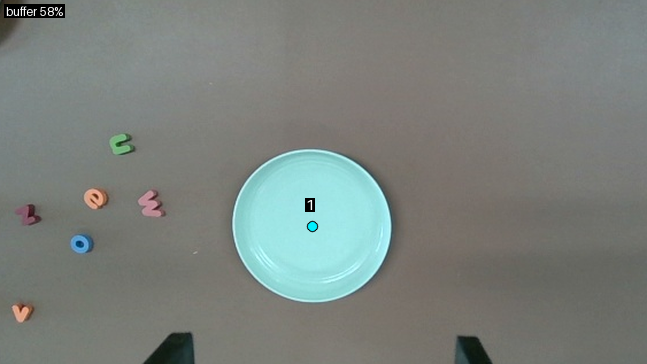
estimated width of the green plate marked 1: 201 mm.
